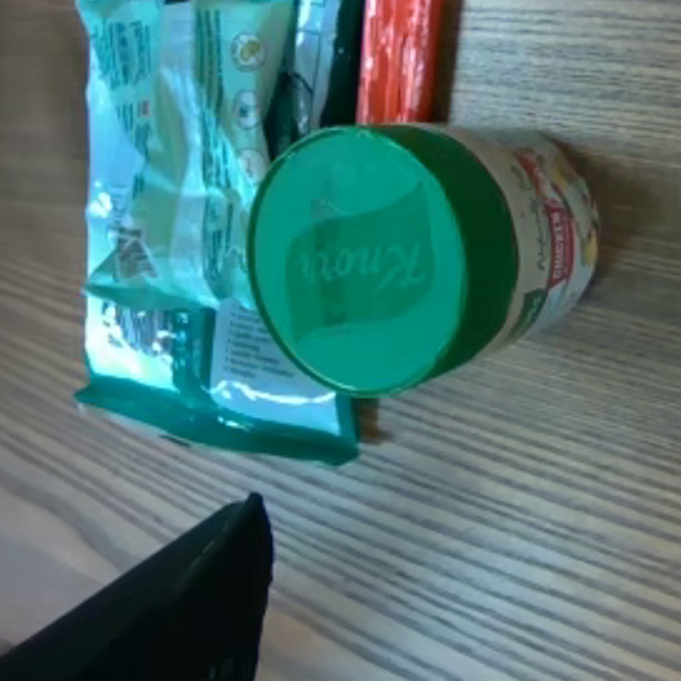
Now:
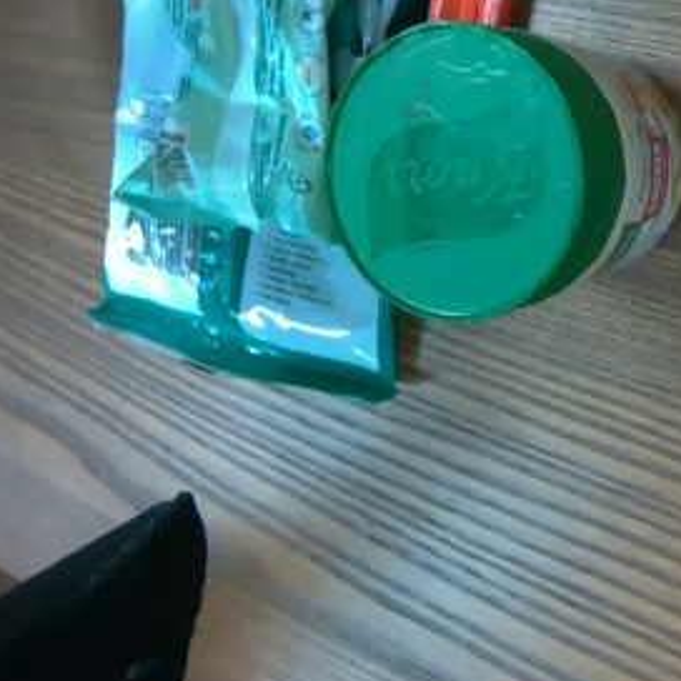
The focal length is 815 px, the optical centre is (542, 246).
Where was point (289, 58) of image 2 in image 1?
[231, 152]
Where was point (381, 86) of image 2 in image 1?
[290, 185]
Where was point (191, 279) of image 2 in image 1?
[164, 358]
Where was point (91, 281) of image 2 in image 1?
[78, 364]
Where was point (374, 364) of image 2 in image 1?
[335, 428]
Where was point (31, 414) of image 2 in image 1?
[32, 493]
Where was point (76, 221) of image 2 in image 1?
[61, 308]
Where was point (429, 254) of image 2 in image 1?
[343, 336]
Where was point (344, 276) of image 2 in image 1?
hidden
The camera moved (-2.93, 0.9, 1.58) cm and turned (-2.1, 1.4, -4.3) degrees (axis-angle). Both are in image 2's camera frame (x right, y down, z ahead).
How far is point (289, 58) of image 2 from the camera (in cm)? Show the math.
Same point in image 1: (231, 152)
Lens distortion: small
Without the rotation = (231, 152) rotated by (2.1, -1.4, 4.3) degrees = (215, 96)
Disparity in x = 215 - 289 = -74 px
Pixels from centre = 215 - 542 = -327 px
Depth = (focal length * move right - pixels from centre * move ahead) / disparity = (815 * (-2.93) - (-327) * 1.58) / (-74) = (-2387.95 - (-516.66)) / (-74) = -1871.29 / (-74) = 25.3 cm
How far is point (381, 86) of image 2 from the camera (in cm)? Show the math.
Same point in image 1: (290, 185)
Lens distortion: small
Without the rotation = (290, 185) rotated by (2.1, -1.4, 4.3) degrees = (273, 135)
Disparity in x = 273 - 381 = -108 px
Pixels from centre = 273 - 542 = -269 px
Depth = (focal length * move right - pixels from centre * move ahead) / disparity = (815 * (-2.93) - (-269) * 1.58) / (-108) = (-2387.95 - (-425.02)) / (-108) = -1962.93 / (-108) = 18.2 cm
